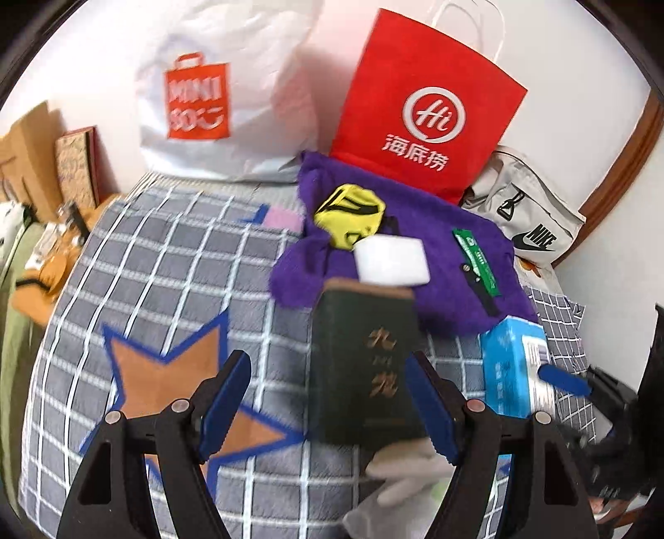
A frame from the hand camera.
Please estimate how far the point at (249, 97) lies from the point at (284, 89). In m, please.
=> 0.037
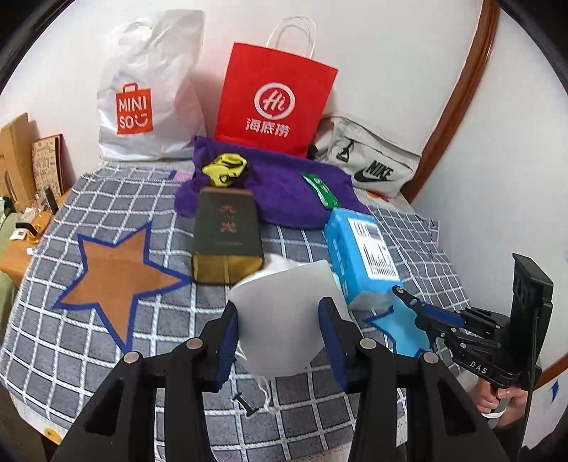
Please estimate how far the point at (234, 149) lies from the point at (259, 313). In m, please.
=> 0.433
